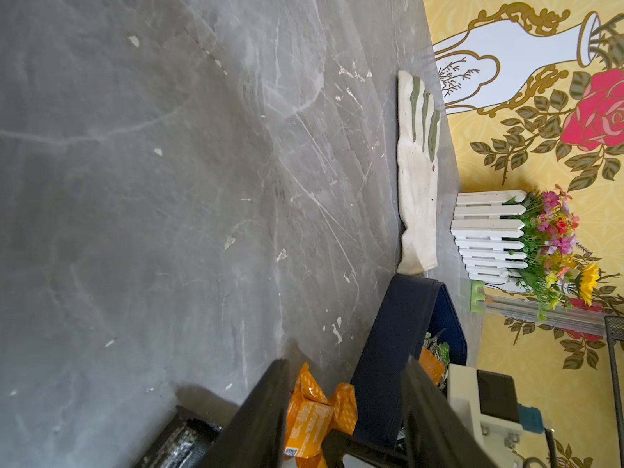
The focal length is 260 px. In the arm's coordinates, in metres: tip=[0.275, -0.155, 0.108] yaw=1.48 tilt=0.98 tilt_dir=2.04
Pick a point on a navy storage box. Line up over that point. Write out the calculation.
Navy storage box: at (415, 311)
Spot straight below the gripper: (209, 314)
Offset right in the image ≈ 0.201 m
Offset up in the image ≈ -0.038 m
Image right, in the arm's axes = (cos(yaw), sin(yaw)) = (cos(1.48), sin(1.48)) = (0.091, 0.996)
Image up, in the arm's axes = (-sin(yaw), cos(yaw)) = (-0.996, 0.091)
Move = offset right × image right + offset up × image up = 0.201 × (0.091, 0.996) + (-0.038) × (-0.996, 0.091) = (0.056, 0.197) m
Target = tip + move = (0.275, -0.155) + (0.056, 0.197) = (0.331, 0.042) m
Distance to move = √(0.056² + 0.197²) = 0.205 m
Already lined up (within 0.02 m)? 0.205 ≥ 0.02, so no
